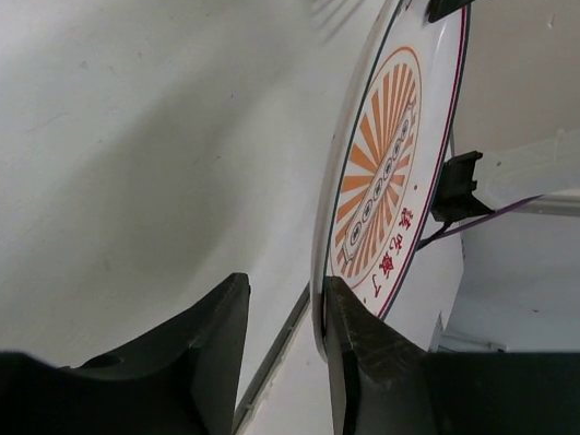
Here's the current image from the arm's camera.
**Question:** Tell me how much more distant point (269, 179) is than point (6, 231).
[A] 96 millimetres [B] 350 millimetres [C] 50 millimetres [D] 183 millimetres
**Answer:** D

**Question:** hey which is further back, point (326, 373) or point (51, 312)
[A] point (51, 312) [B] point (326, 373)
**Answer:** B

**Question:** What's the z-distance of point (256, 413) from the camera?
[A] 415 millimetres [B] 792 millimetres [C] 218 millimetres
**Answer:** A

